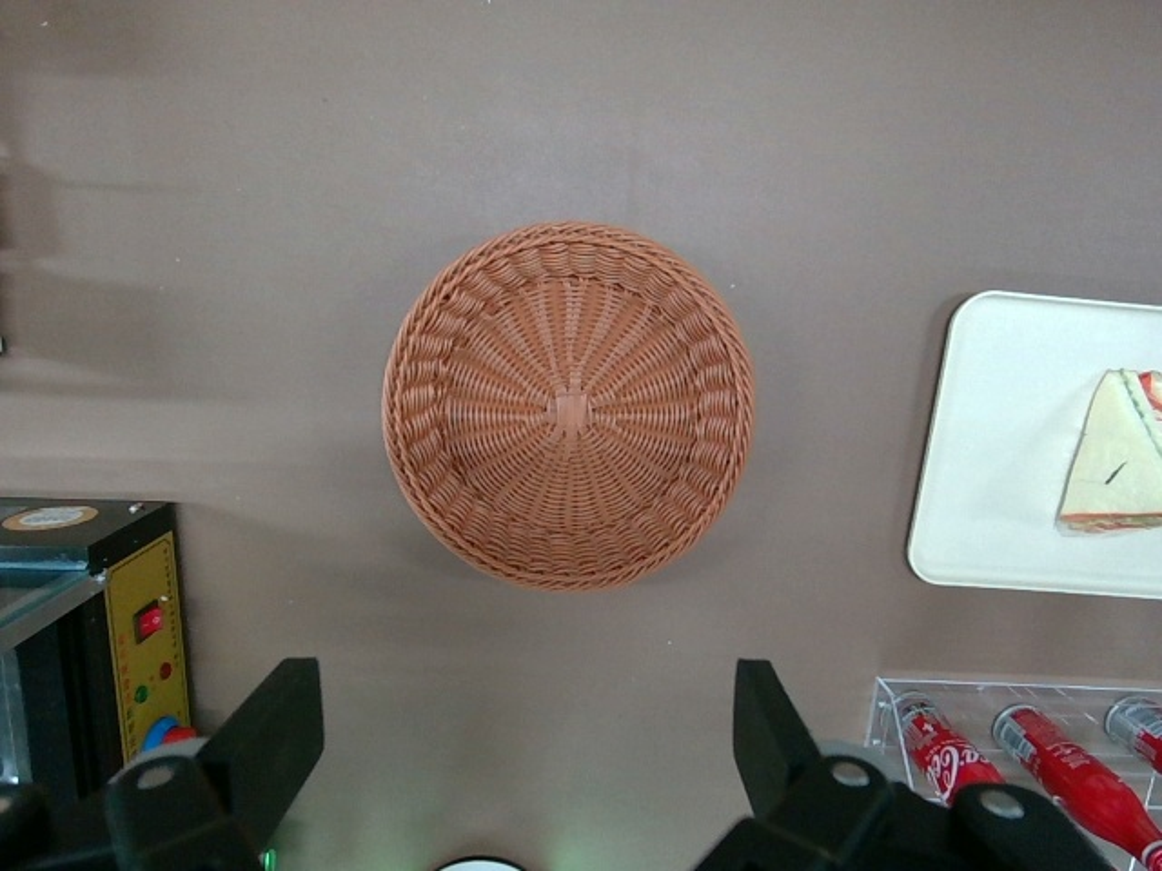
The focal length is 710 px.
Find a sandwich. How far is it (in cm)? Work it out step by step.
Location: (1113, 454)
Endpoints: (1109, 372), (1109, 530)
Span in pixels = 530 − 372 = 158 px
Actual span ≈ 13.8 cm
Distance from the camera = focal length × actual span ÷ span in pixels = 710 × 13.8 ÷ 158 = 62.0 cm
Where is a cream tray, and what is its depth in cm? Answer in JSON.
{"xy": [1008, 436], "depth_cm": 62.3}
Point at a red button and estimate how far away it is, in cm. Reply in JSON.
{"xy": [144, 625], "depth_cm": 56.8}
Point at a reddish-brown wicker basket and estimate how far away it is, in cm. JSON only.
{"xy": [567, 403], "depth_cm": 59.6}
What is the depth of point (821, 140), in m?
0.570
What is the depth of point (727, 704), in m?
0.673
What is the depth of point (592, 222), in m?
0.577
